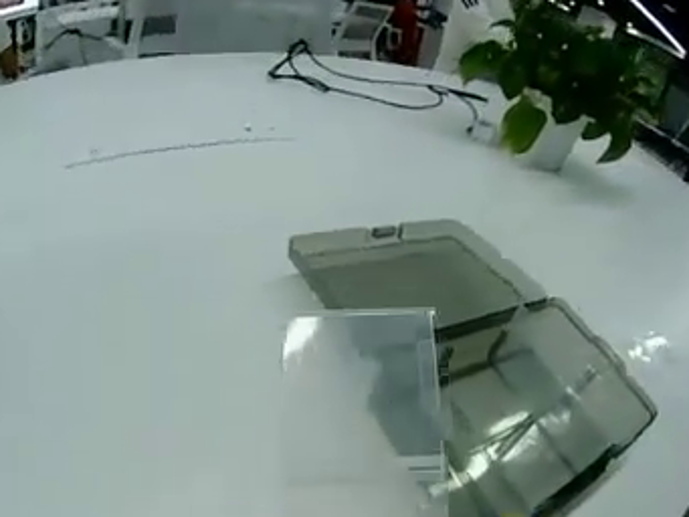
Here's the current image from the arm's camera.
Query: Check whether the distance from the camera to the spot at 591,188 exceeds 100 centimetres. True or false?
Result: False.
Query: The spot at 586,204 and the spot at 485,421: which is further from the camera? Use a full sentence.
Result: Between the spot at 586,204 and the spot at 485,421, the more distant from the lens is the spot at 586,204.
Query: depth of the spot at 91,328
Use cm. Use a full sentence.
Result: From the lens, the spot at 91,328 is about 24.0 centimetres away.
Query: Tell me the distance from the viewpoint to the spot at 556,481. Use cm. Use a full sentence.
Result: From the viewpoint of this photo, the spot at 556,481 is 21.0 centimetres away.
